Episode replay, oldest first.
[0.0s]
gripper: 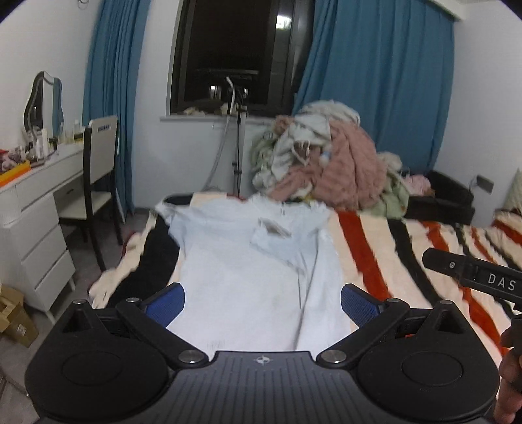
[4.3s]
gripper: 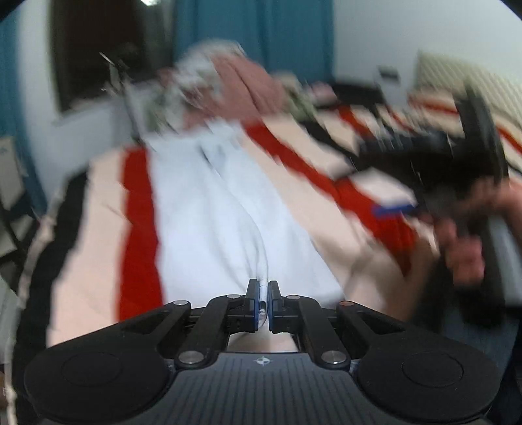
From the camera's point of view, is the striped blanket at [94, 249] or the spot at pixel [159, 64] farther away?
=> Probably the spot at pixel [159, 64].
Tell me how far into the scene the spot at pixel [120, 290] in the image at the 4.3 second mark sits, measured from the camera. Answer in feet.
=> 0.9 ft.
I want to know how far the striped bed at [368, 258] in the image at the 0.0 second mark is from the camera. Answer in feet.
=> It's 2.2 ft away.
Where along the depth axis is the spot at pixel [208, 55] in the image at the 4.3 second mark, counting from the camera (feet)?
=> The spot at pixel [208, 55] in the image at the 4.3 second mark sits about 3.8 ft away.
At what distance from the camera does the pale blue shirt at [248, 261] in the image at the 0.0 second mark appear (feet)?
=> I'd say 1.8 ft.
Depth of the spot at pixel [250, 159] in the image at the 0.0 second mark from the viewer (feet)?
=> I'd estimate 5.6 ft.
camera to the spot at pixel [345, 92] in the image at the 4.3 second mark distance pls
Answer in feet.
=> Approximately 5.6 ft.
